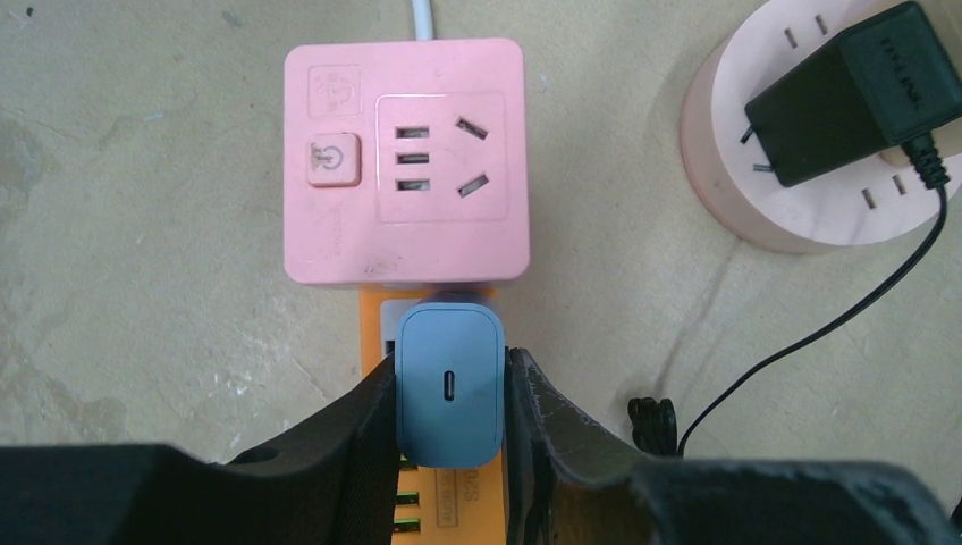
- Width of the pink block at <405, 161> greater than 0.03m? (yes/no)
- Yes
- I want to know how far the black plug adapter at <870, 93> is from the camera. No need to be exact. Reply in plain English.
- Looking through the camera, the black plug adapter at <870, 93> is about 0.13m away.
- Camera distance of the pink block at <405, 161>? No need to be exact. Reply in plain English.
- From the viewpoint of this photo, the pink block at <405, 161> is 0.11m away.
